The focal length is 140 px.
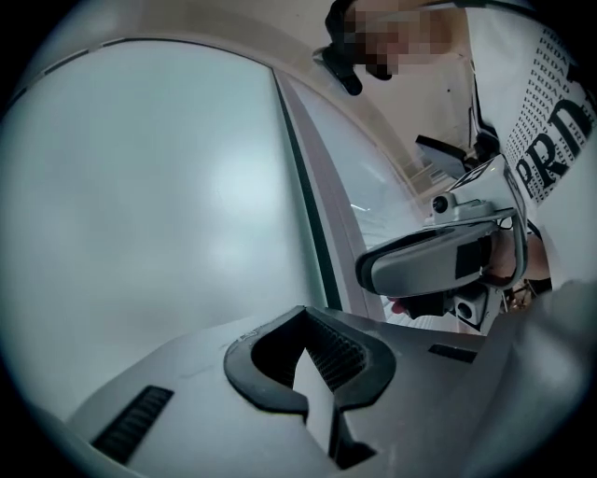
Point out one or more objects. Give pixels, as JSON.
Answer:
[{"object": "pane", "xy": [159, 205]}]

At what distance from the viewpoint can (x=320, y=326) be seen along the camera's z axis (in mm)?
80
